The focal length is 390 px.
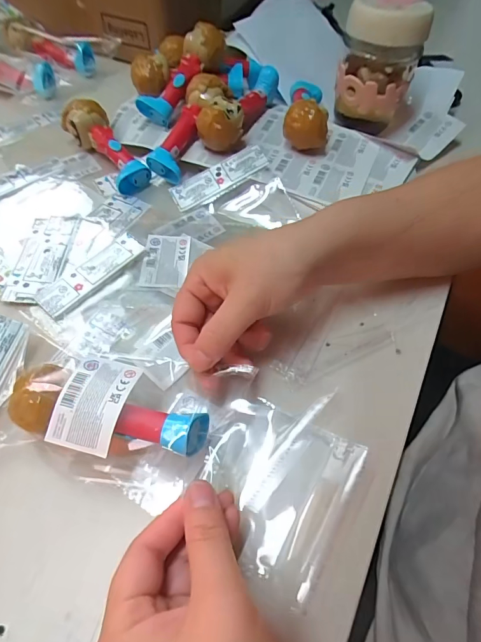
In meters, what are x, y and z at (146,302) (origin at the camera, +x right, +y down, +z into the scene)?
(-0.079, -0.016, 0.329)

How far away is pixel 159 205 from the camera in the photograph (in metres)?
0.392

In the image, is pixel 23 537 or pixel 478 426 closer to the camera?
pixel 23 537

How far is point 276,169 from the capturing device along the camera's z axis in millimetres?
390

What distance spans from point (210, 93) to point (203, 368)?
30.2 centimetres

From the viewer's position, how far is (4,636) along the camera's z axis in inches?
8.21

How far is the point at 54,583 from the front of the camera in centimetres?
22.6

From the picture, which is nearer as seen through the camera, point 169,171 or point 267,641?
point 267,641

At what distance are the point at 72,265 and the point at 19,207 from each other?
9.6 cm

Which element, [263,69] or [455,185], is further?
[263,69]

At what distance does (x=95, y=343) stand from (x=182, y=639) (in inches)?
8.04

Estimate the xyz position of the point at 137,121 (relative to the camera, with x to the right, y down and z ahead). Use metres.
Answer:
(-0.113, -0.220, 0.431)

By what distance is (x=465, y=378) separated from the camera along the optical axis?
41.1 cm

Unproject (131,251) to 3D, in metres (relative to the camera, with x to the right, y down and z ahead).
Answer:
(-0.097, -0.061, 0.346)

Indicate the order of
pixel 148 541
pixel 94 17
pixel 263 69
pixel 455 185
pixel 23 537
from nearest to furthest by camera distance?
1. pixel 148 541
2. pixel 23 537
3. pixel 455 185
4. pixel 263 69
5. pixel 94 17

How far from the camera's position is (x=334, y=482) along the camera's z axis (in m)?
0.249

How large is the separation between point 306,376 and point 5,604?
229 millimetres

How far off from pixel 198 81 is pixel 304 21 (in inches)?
8.94

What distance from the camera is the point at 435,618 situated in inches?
10.92

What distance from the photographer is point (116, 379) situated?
241 millimetres

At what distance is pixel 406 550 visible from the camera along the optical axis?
1.052ft

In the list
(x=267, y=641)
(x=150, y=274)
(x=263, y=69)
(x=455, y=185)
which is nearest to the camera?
(x=267, y=641)

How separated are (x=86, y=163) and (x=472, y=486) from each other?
1.597ft
